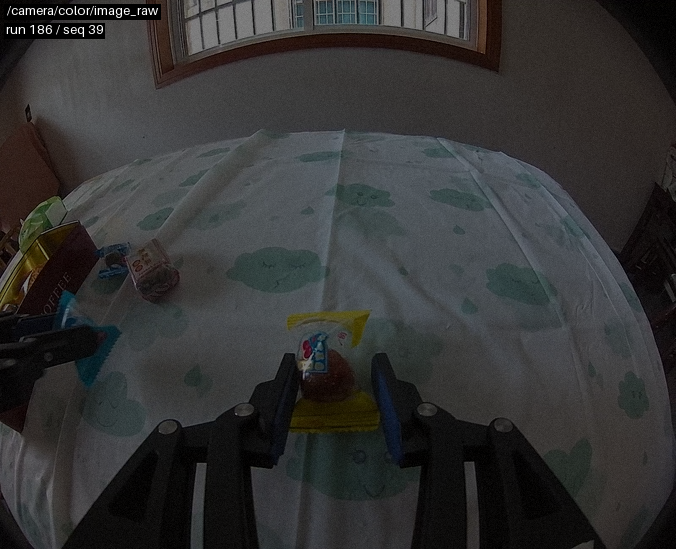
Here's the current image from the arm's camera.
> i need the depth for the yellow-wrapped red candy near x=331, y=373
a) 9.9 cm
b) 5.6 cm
a)
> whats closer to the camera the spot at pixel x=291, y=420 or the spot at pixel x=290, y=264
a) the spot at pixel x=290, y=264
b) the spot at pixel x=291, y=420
b)
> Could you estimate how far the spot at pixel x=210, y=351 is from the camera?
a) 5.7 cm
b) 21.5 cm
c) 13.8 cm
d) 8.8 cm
c)
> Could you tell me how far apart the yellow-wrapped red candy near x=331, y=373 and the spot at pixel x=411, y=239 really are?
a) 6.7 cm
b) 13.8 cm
b)
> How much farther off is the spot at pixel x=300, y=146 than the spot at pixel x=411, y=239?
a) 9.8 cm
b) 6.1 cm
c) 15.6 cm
c)
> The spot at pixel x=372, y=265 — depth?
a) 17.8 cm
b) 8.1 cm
a)
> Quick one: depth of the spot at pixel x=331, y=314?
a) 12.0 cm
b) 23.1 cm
a)
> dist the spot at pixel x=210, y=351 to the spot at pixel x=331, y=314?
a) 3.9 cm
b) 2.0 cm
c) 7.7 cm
c)
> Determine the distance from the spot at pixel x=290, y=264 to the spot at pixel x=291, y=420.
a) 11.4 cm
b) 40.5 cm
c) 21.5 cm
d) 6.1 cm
a)
